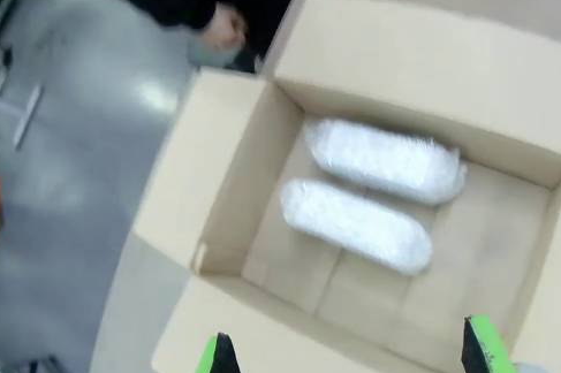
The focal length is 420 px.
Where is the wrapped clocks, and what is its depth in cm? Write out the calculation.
Position in the image: (355, 225)
Edge pixels: (280, 192), (431, 254)
Size in pixels = sqrt((431 - 280)^2 + (254 - 192)^2) = 163 px
Physical size ≈ 18.3 cm
Depth = focal length * physical size / size in pixels = 420 * 18.3 / 163 = 47.2 cm
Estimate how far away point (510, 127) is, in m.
0.37
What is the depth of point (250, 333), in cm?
42.7
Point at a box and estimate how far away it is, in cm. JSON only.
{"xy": [439, 63], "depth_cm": 40.4}
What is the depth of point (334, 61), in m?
0.45
